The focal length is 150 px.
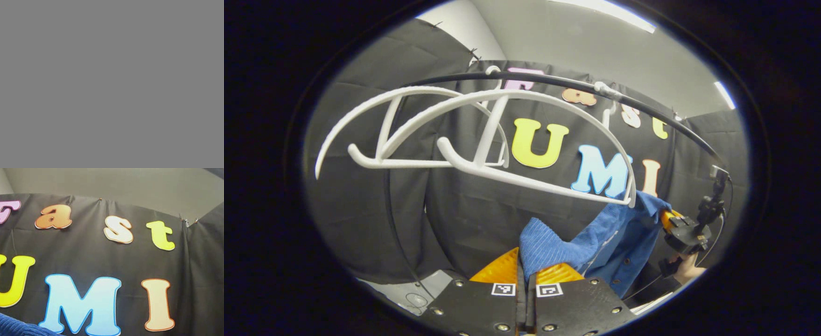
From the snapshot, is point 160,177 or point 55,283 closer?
point 55,283

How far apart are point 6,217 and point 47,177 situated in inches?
71.38

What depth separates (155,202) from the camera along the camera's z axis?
2.625 metres

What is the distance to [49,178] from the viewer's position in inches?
84.40

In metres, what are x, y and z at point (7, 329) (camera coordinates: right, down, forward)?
(-0.107, 0.085, 0.106)

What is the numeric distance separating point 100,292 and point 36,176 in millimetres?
2520

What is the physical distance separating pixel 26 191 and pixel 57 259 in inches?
99.69

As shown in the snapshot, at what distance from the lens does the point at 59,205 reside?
0.924 meters

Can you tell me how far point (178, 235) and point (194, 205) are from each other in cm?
208.5

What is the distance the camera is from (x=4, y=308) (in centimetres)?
50.6

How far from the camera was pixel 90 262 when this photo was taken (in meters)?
0.727

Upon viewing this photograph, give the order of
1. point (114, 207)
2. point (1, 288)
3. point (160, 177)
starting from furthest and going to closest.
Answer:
point (160, 177)
point (114, 207)
point (1, 288)

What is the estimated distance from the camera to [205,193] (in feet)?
7.005

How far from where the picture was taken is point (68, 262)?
0.706 meters

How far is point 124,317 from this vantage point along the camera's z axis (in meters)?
0.589

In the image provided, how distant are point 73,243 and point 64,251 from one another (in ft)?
0.226

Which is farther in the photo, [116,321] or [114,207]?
[114,207]

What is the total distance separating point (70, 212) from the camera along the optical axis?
2.970 ft

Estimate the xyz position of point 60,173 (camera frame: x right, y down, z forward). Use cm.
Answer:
(-76.6, -151.0, 206.3)

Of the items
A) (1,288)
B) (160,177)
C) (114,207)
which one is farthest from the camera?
(160,177)

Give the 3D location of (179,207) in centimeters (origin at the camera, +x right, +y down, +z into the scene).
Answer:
(131.3, -104.0, 264.0)

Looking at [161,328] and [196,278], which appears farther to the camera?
[196,278]

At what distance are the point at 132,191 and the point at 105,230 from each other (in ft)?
6.443
